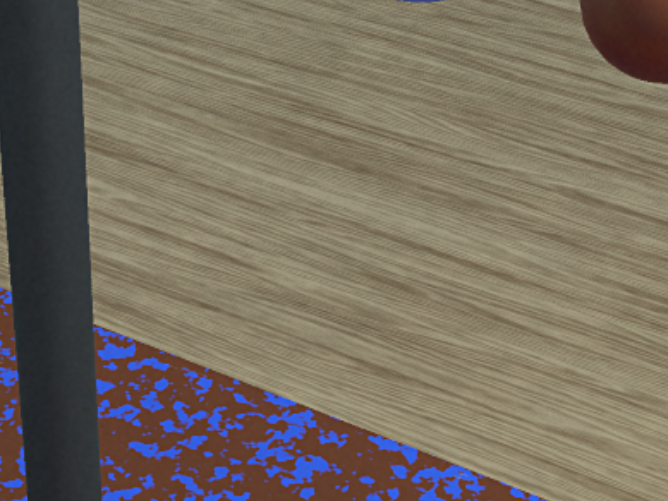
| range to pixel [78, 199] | 1.4 feet |
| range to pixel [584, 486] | 7.5 feet |
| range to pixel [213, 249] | 9.0 feet |
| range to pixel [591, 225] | 9.3 feet |
